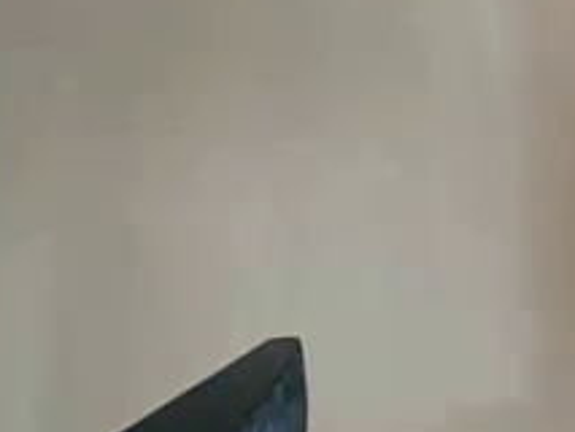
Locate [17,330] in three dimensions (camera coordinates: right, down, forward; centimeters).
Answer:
(-7.1, 3.1, 25.2)

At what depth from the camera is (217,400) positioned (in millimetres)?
89

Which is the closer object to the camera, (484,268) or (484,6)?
(484,268)

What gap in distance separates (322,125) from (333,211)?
2.8 centimetres

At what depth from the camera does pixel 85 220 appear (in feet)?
0.856

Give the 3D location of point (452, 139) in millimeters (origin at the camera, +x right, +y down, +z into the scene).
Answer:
(52, -24, 273)

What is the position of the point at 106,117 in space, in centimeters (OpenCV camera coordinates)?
(-5.1, -2.8, 27.0)

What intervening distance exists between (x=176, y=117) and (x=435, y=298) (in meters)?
0.093

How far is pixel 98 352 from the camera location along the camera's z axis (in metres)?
0.251

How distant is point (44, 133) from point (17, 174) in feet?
0.045

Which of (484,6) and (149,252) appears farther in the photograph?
(484,6)

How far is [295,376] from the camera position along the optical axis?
10.0 cm

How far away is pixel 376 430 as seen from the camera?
24.7cm

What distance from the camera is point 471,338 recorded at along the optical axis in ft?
0.838

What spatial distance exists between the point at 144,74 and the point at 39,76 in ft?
0.096

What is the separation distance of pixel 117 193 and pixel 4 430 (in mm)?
70

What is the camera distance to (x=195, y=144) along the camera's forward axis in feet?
0.881

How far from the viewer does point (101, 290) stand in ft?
0.838

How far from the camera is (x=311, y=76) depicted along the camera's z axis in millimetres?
276

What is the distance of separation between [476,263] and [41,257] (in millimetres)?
124
